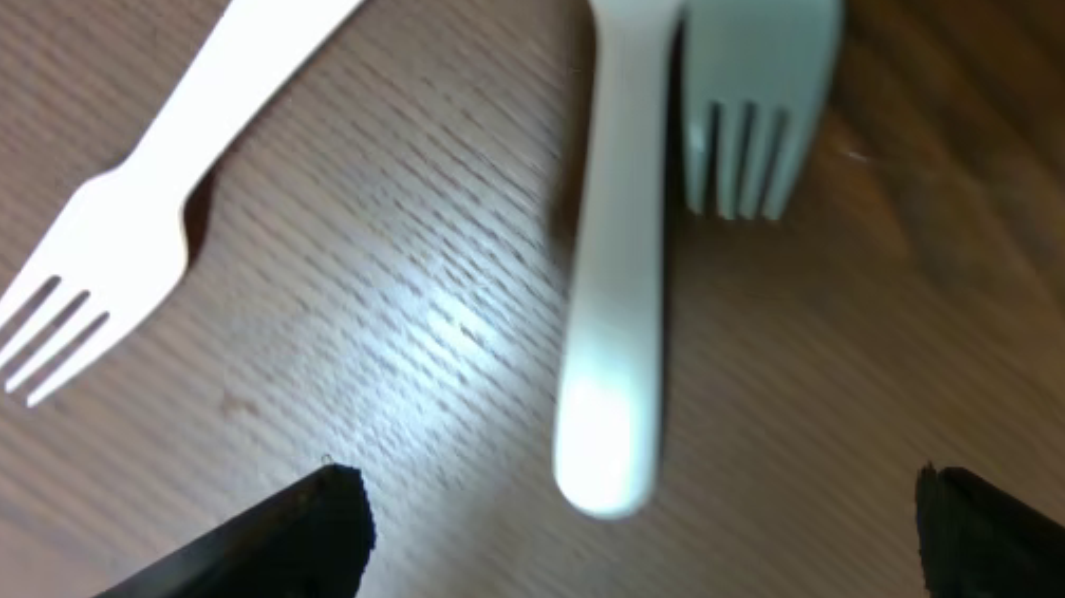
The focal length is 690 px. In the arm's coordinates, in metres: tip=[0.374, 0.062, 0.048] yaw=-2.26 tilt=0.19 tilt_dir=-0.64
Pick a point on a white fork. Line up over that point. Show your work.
White fork: pixel (110, 250)
Where the gripper would land: (633, 353)
Error right in the picture ~ -0.113 m
Error up in the picture ~ 0.021 m
Picture right, in the arm's axes = (cos(yaw), sin(yaw)) = (cos(-2.26), sin(-2.26)) = (-0.636, -0.772)
Picture up, in the arm's axes = (-sin(yaw), cos(yaw)) = (0.772, -0.636)
Move = error right * picture right + error up * picture up = -0.113 * (-0.636, -0.772) + 0.021 * (0.772, -0.636) = (0.088, 0.074) m
Goal = tip + move = (0.374, 0.062) + (0.088, 0.074) = (0.462, 0.136) m
Length of the move = sqrt(0.088**2 + 0.074**2) = 0.115 m
Lined up already (within 0.02 m)? 0.115 >= 0.02, so no
